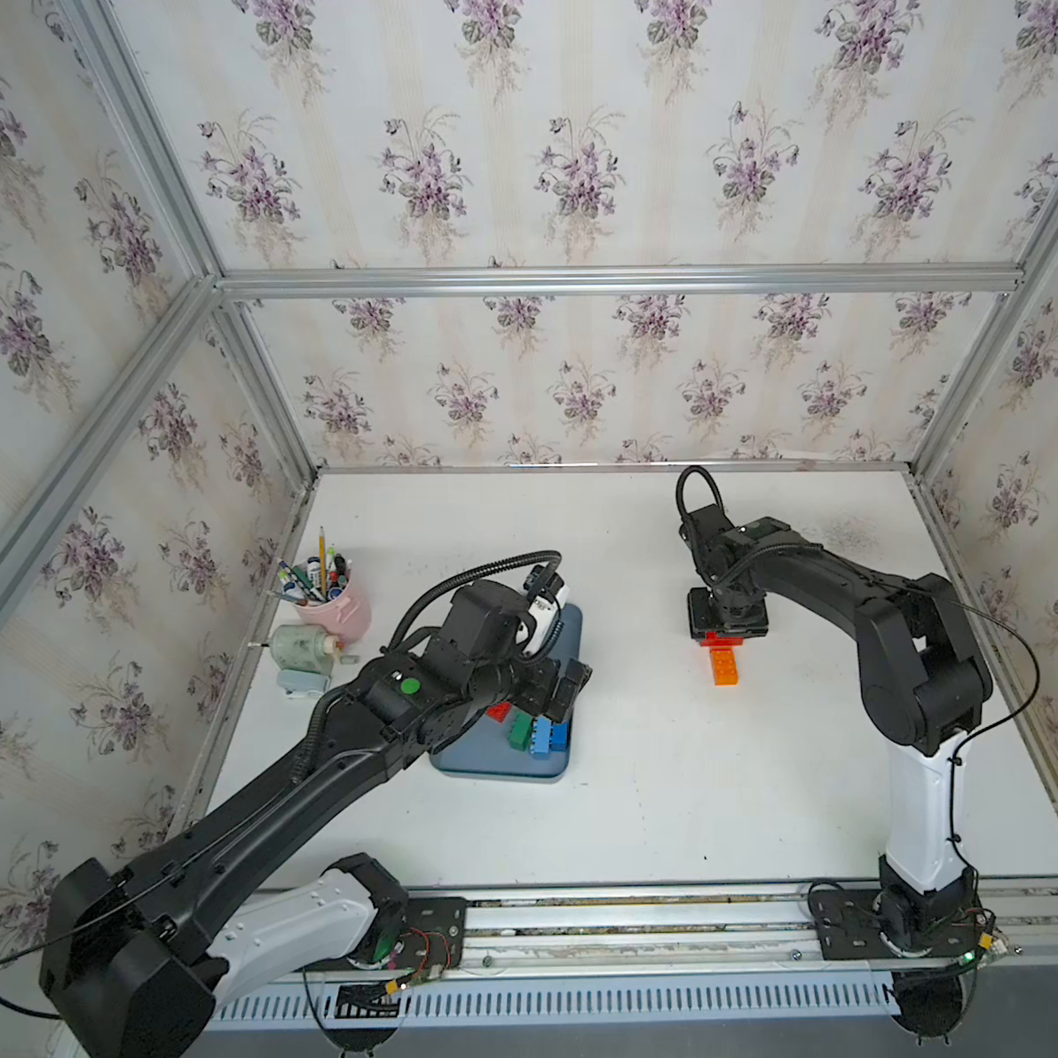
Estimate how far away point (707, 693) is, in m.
0.941
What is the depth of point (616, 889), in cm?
77.9
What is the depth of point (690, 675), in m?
0.962
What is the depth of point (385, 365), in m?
1.114
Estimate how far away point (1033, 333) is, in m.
0.991
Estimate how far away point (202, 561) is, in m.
0.969
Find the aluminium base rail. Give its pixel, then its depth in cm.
(691, 956), 73.8 cm
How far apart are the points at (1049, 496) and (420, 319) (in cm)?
101.3
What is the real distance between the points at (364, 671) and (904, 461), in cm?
111.9
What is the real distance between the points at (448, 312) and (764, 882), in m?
0.935
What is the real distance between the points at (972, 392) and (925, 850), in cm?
81.3
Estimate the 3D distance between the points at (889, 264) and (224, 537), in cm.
110.5
